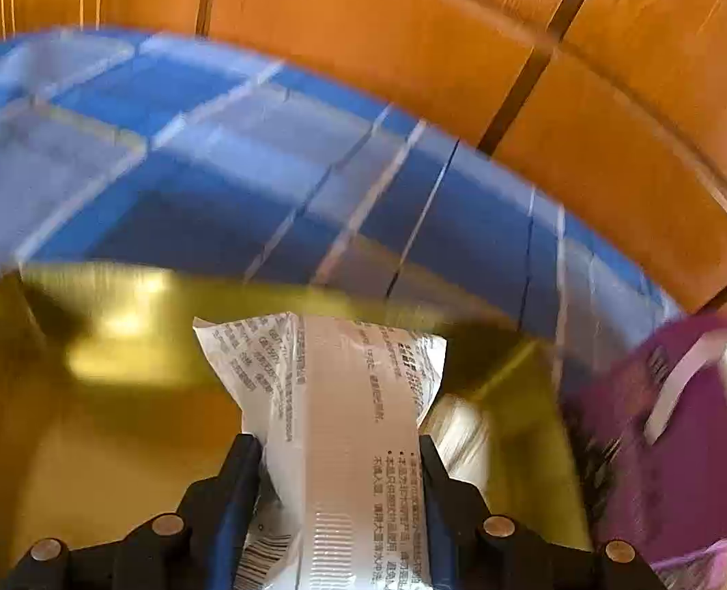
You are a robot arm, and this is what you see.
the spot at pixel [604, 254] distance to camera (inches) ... 15.7
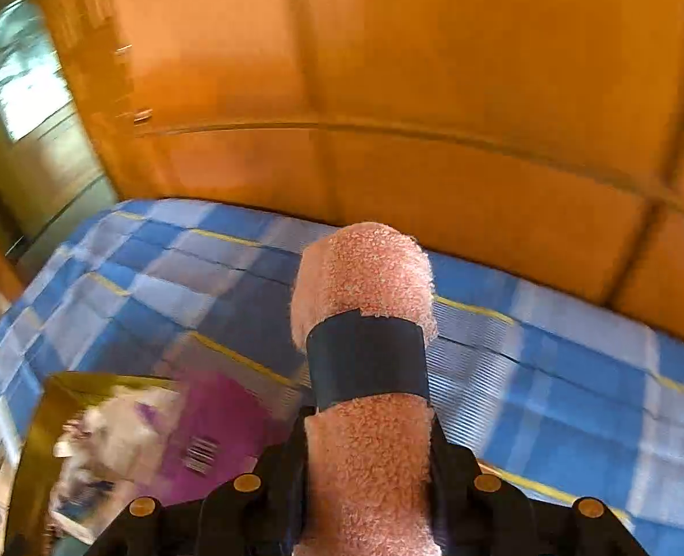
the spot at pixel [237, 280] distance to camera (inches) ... 17.6
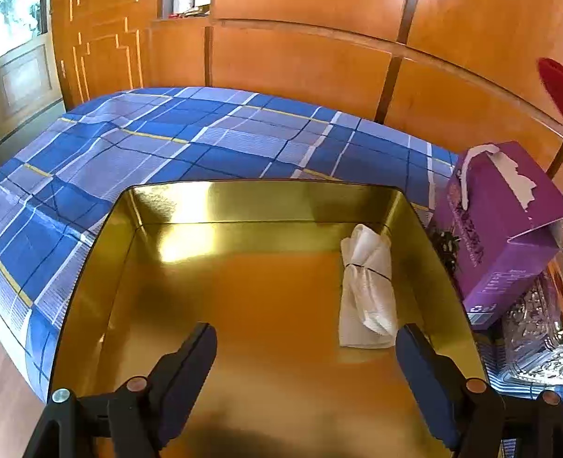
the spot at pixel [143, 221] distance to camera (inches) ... 10.7
